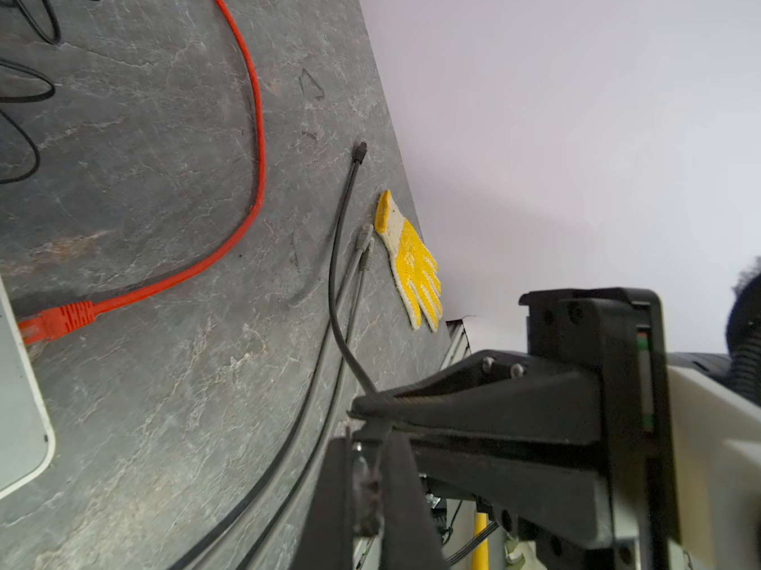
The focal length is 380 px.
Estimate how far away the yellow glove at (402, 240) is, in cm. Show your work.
Actual span ≈ 23.3 cm
Endpoints: (384, 191), (437, 331)
Span in the image = √((437 − 384)² + (331 − 191)²) = 150 px
Distance from the camera = focal length × actual span / span in the image = 380 × 23.3 / 150 = 59.0 cm
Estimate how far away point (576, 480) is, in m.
0.115
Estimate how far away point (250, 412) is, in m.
0.272
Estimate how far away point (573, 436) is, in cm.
11.9
